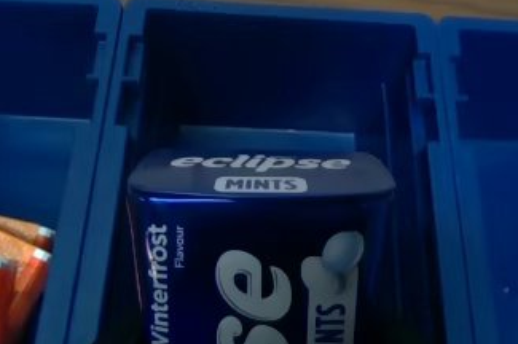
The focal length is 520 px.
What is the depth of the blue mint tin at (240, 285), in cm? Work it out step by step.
Real size ≈ 3.1 cm
Opposite edges: (139, 285), (365, 285)
Size in pixels = 365 − 139 = 226 px
Distance from the camera = focal length × real size ÷ size in pixels = 520 × 3.1 ÷ 226 = 7.1 cm
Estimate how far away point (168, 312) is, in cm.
7.1
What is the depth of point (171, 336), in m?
0.07
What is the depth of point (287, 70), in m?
0.20
